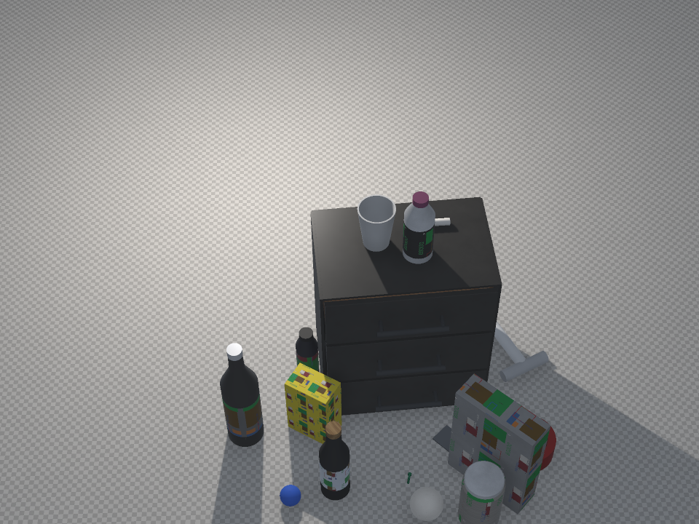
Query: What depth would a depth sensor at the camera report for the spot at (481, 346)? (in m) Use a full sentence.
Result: The distance between the lens and the spot at (481, 346) is 2.37 m.
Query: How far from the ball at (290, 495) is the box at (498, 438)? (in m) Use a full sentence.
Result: The box at (498, 438) and the ball at (290, 495) are 0.44 m apart.
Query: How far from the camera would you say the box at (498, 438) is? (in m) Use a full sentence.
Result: From the look of it, the box at (498, 438) is 2.24 m from the camera.
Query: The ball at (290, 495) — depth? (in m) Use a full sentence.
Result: The ball at (290, 495) is at a depth of 2.36 m.
